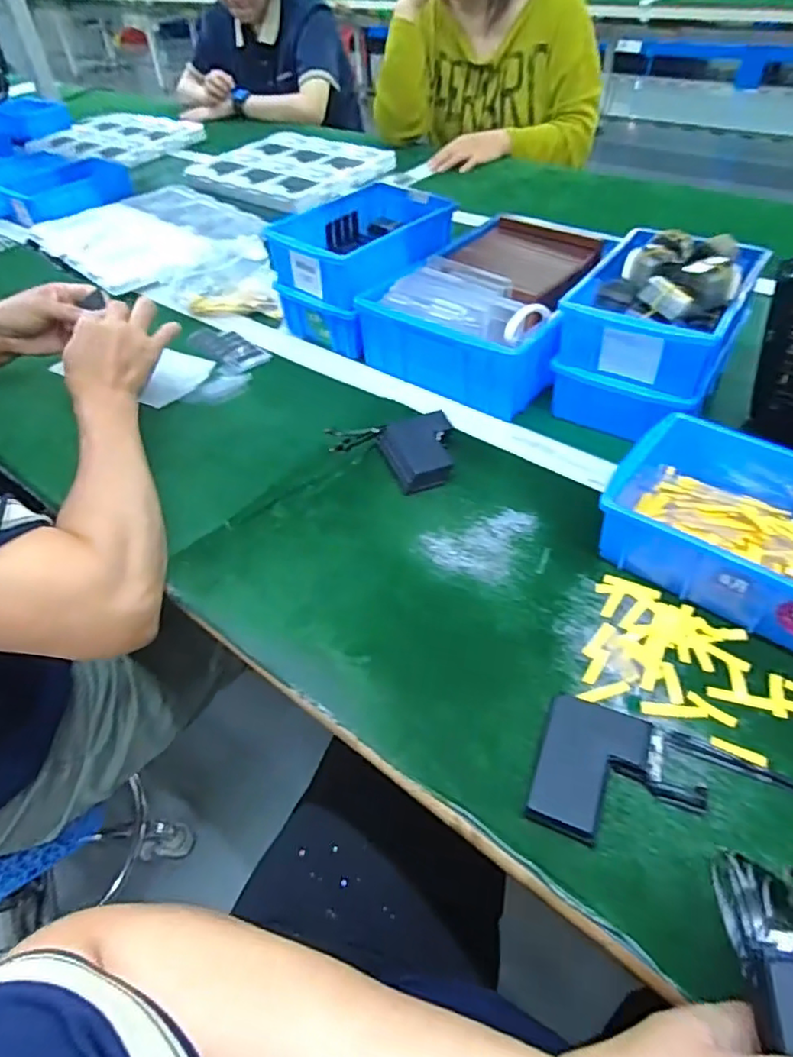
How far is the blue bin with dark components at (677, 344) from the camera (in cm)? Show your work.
Opposite edges: (563, 298), (735, 341)
Physical size ≈ 16.4 cm
Size in the image = sqrt((735 - 563)^2 + (341 - 298)^2) = 177 px
Focal length ≈ 610 px
Distance from the camera = focal length * physical size / size in the image = 610 * 16.4 / 177 = 56.5 cm
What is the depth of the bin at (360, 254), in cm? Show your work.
Opposite edges: (275, 276), (456, 205)
Physical size ≈ 23.3 cm
Size in the image = sqrt((456 - 275)^2 + (276 - 205)^2) = 194 px
Distance from the camera = focal length * physical size / size in the image = 610 * 23.3 / 194 = 73.3 cm
